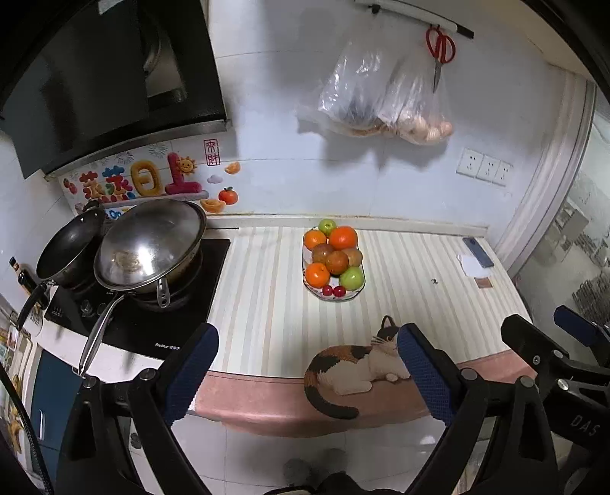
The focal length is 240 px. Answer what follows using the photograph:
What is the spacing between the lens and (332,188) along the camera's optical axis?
2.174 feet

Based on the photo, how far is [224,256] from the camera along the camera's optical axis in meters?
0.646

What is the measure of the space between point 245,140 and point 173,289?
16.43 inches

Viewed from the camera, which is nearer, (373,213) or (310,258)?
(310,258)

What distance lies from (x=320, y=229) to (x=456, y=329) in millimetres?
475

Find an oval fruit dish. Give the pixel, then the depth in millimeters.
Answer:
[350,294], 553 millimeters

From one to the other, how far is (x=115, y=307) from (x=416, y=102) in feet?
3.033

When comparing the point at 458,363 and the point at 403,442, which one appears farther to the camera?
the point at 403,442

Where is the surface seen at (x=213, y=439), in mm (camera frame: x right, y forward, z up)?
(-467, 841, -906)

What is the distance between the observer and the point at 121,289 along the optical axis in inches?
14.17

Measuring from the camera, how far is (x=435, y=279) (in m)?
0.618

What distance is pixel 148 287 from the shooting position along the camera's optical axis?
389 mm

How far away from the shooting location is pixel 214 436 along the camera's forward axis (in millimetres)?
855

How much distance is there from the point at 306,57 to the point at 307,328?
62.7 cm

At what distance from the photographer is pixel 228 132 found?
0.523 m

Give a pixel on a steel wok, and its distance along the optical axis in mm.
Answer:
(149, 244), 413 mm

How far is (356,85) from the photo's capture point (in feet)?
1.150

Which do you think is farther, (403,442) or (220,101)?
(403,442)

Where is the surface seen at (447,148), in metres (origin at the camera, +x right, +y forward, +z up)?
(0.414, 0.544, 0.326)
